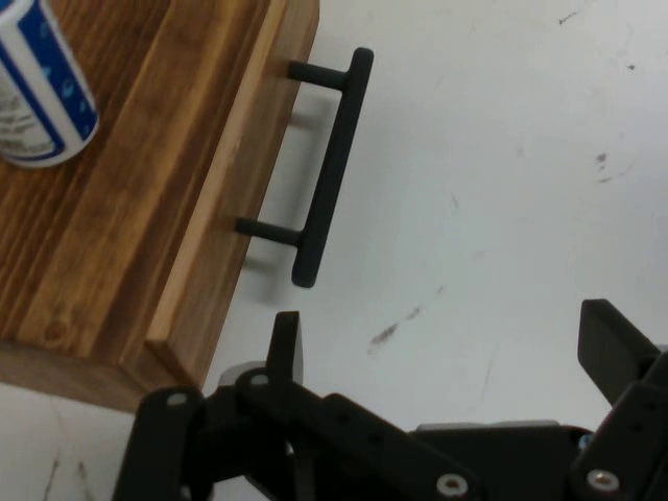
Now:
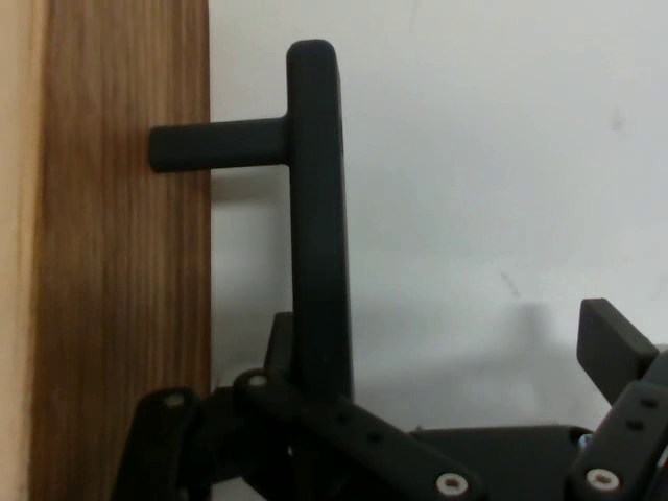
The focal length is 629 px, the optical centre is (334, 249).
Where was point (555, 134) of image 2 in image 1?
[495, 147]
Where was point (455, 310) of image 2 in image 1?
[428, 206]
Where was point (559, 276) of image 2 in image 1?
[481, 205]
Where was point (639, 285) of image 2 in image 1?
[515, 218]
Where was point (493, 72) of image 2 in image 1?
[474, 114]
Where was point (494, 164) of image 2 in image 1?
[464, 152]
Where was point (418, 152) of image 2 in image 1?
[429, 137]
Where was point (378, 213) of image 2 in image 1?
[403, 156]
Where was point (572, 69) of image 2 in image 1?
[510, 124]
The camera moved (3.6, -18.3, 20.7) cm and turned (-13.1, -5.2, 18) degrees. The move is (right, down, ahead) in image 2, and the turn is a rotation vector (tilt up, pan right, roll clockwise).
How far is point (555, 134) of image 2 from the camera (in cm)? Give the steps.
Match in image 1: (495, 147)
Lens distortion: small
With the camera's turn undone = (495, 147) rotated by (13.1, 5.2, -18) degrees = (504, -73)
Shift in y = -73 - 134 = -207 px
Pixels from centre = -73 - 249 = -322 px
Depth = (focal length * move down - pixels from centre * move ahead) / shift = (629 * (-18.3) - (-322) * 20.7) / (-207) = (-11510.7 - (-6665.4)) / (-207) = -4845.3 / (-207) = 23.4 cm
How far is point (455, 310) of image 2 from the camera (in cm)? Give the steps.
Match in image 1: (428, 206)
Lens distortion: small
With the camera's turn undone = (428, 206) rotated by (13.1, 5.2, -18) degrees = (450, 18)
Shift in y = 18 - 310 = -292 px
Pixels from centre = 18 - 249 = -231 px
Depth = (focal length * move down - pixels from centre * move ahead) / shift = (629 * (-18.3) - (-231) * 20.7) / (-292) = (-11510.7 - (-4781.7)) / (-292) = -6729 / (-292) = 23.0 cm
